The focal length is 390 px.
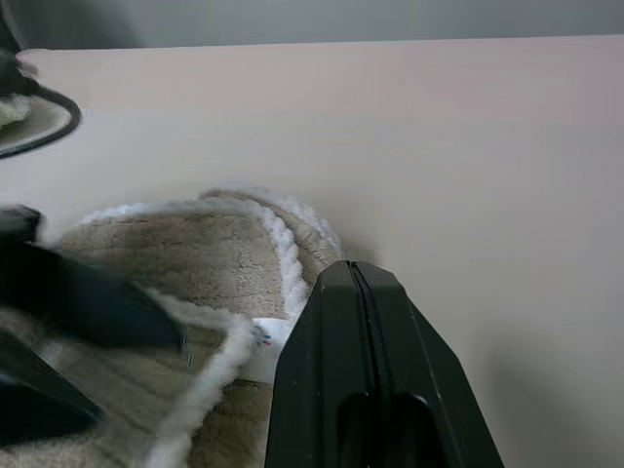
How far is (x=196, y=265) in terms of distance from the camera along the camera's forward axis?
165 millimetres

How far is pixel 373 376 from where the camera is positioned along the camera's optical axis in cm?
6.2

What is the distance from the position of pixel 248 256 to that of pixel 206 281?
0.02 m

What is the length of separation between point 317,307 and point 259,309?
7.6 centimetres

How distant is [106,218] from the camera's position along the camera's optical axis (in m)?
0.18

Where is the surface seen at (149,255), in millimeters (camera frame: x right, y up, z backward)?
(-70, -10, -170)

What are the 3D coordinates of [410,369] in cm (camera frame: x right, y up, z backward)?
(1.6, -2.1, -6.0)

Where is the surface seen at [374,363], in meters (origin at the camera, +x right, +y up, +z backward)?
(0.011, -0.021, -0.062)

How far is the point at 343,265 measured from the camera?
8.5cm

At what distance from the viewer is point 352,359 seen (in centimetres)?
6.1

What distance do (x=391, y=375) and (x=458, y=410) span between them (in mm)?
11

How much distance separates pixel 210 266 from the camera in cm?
16.2

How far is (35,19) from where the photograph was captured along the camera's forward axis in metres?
0.96

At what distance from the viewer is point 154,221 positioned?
0.18 metres

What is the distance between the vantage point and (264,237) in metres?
0.17
